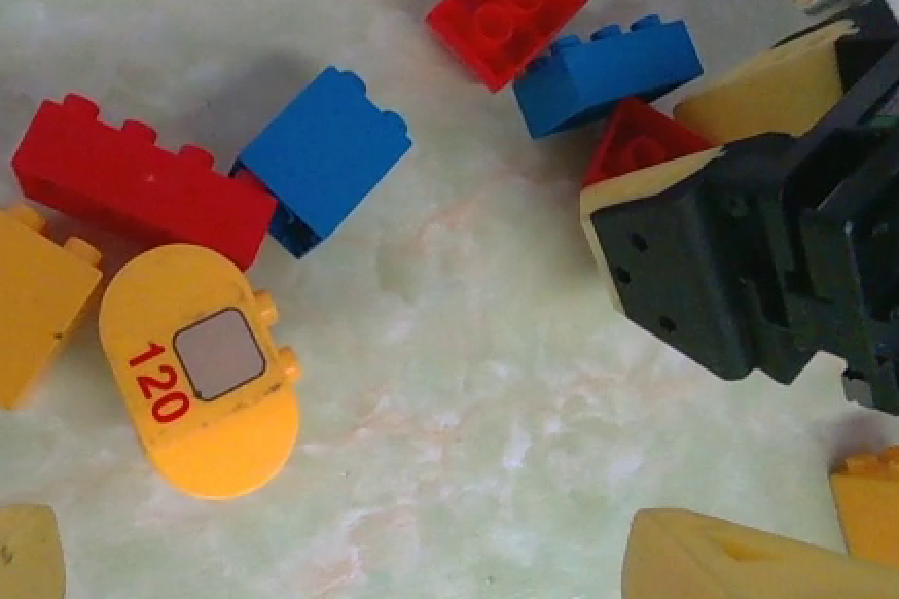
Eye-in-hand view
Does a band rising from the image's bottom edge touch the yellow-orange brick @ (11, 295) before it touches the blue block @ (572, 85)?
Yes.
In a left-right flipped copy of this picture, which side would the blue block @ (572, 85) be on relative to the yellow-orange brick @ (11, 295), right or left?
Left.
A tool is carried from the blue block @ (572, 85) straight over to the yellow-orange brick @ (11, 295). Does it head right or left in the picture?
Left.
